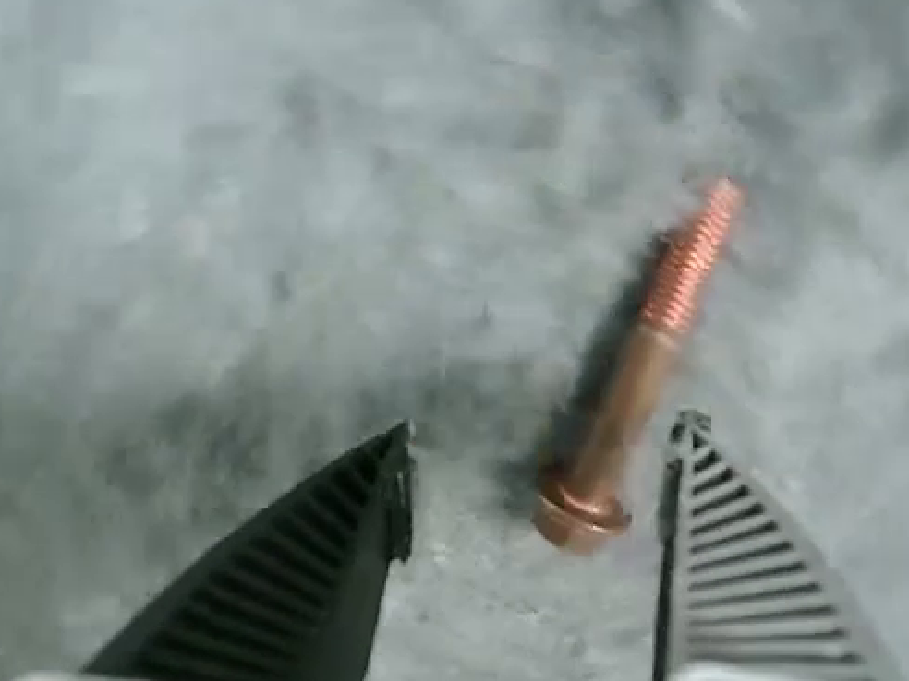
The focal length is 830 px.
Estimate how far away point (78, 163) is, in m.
0.150
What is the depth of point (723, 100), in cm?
13.5
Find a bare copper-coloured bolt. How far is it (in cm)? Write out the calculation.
Pixel: (582, 513)
Endpoints: (568, 551), (680, 228)
Size in the image = sqrt((680 - 568)^2 + (551 - 228)^2) = 342 px
Real size ≈ 6.5 cm
Distance = focal length * real size / size in the image = 830 * 6.5 / 342 = 15.8 cm
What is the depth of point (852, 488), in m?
0.162
